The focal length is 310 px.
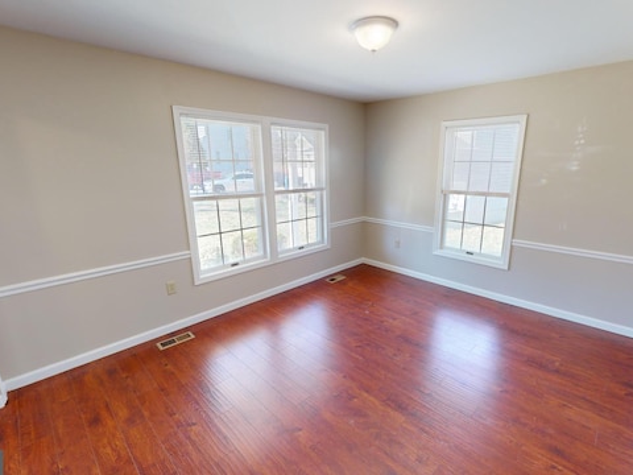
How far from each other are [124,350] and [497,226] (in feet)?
12.5

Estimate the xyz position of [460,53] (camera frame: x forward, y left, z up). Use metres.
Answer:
(2.22, -1.10, 1.38)

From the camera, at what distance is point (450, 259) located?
371cm

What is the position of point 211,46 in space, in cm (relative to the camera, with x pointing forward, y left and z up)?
(231, 72, 136)

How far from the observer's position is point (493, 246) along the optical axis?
3.34m

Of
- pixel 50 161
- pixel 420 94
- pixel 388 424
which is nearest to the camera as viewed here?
pixel 388 424

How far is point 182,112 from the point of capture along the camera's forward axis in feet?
9.10

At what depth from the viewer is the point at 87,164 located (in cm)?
242

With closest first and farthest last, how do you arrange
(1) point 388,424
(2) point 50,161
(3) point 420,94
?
1. (1) point 388,424
2. (2) point 50,161
3. (3) point 420,94

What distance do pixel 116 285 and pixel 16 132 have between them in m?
1.21

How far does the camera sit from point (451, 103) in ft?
11.0

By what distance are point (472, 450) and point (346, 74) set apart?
304 centimetres

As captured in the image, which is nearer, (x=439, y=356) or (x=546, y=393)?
(x=546, y=393)

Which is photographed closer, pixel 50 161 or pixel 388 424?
pixel 388 424

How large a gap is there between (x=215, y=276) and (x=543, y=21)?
325 centimetres

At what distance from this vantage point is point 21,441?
6.40ft

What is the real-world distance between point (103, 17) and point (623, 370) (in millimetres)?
4197

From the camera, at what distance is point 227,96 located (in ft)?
9.91

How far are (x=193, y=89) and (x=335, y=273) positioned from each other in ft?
9.09

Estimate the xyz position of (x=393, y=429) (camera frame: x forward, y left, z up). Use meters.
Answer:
(1.81, -0.47, -1.14)

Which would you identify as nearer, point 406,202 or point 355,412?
point 355,412

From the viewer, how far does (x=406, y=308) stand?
3.29 meters

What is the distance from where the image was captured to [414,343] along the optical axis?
8.65ft
